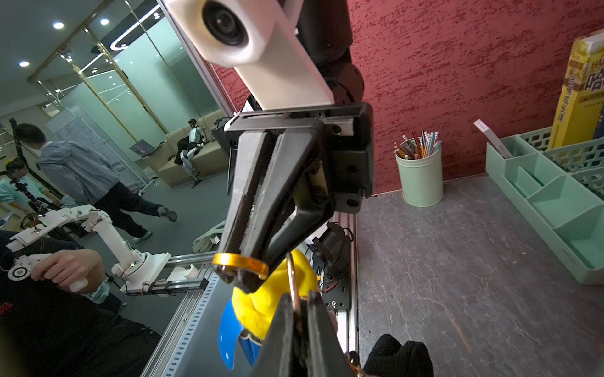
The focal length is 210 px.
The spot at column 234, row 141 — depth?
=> about 14.8 centimetres
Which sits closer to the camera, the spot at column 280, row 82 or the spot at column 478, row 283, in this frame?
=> the spot at column 280, row 82
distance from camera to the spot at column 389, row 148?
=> about 67.0 centimetres
